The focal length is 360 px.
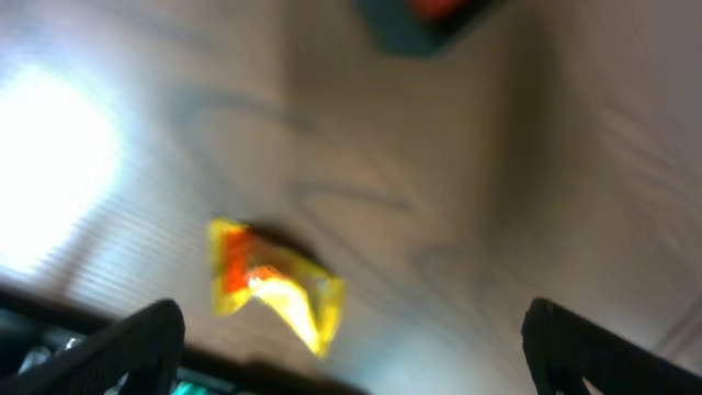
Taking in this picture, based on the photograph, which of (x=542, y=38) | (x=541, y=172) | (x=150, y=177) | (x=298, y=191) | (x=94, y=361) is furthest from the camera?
(x=541, y=172)

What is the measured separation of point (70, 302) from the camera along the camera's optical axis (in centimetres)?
24.3

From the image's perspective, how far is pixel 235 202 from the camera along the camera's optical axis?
256 millimetres

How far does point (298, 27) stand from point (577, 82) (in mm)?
265

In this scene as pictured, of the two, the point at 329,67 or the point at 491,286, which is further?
the point at 491,286

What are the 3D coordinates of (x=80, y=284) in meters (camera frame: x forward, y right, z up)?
(0.240, -0.182, -0.060)

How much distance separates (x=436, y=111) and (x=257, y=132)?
14.2 cm

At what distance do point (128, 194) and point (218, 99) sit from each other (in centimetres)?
8.5

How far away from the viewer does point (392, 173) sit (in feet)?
0.962

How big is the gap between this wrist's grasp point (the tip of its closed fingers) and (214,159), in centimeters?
18.1

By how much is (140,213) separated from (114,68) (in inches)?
3.60

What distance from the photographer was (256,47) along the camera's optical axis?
0.223m

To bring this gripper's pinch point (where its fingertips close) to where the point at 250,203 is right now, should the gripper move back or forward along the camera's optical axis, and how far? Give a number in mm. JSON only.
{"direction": "forward", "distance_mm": 165}

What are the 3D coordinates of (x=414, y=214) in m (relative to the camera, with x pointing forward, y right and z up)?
(0.317, 0.059, -0.016)

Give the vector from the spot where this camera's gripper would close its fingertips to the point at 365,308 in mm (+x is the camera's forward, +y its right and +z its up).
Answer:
(245, 17, -73)

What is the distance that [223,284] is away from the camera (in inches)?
9.30

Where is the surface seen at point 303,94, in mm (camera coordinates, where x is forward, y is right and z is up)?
(244, -31, 69)

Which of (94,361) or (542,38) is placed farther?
(542,38)

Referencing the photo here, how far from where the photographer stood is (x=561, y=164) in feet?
1.180

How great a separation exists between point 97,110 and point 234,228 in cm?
11.1

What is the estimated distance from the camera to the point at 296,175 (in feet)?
0.868

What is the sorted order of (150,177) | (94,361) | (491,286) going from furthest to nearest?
1. (491,286)
2. (150,177)
3. (94,361)

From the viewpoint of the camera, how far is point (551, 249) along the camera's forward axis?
40.7 cm

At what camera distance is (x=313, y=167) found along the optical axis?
267mm

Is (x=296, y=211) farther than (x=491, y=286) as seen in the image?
No

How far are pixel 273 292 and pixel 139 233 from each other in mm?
99

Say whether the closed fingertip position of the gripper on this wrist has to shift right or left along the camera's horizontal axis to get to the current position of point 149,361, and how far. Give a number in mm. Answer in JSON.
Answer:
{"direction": "left", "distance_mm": 46}
